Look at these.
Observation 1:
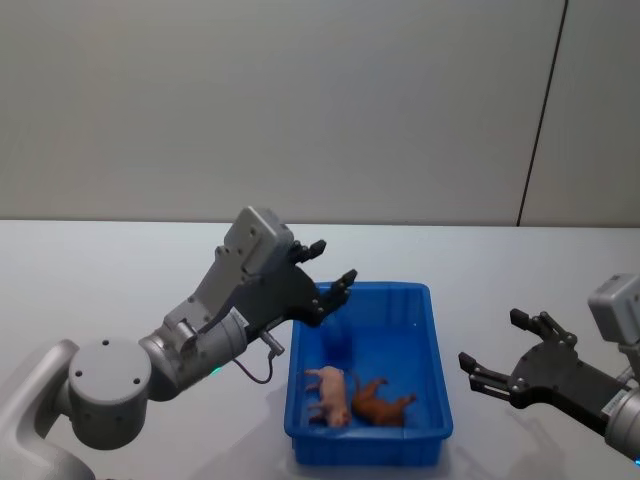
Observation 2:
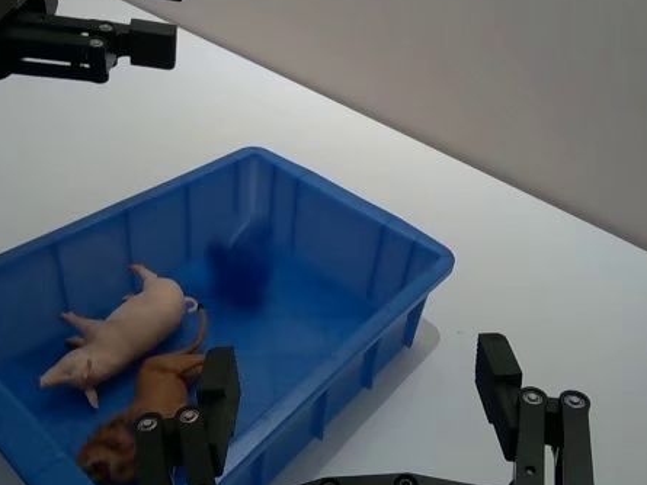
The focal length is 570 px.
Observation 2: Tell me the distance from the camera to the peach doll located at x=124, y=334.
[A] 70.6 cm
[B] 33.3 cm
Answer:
[B] 33.3 cm
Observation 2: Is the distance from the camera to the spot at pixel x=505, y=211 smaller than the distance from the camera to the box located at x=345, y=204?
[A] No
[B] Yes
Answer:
[A] No
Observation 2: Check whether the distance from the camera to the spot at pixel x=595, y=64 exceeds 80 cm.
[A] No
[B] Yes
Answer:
[A] No
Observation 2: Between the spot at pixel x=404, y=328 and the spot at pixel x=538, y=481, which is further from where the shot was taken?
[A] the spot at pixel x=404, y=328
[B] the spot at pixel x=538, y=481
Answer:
[A] the spot at pixel x=404, y=328
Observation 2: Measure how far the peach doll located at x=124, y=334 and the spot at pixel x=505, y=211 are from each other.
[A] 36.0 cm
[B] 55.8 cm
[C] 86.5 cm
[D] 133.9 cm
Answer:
[A] 36.0 cm
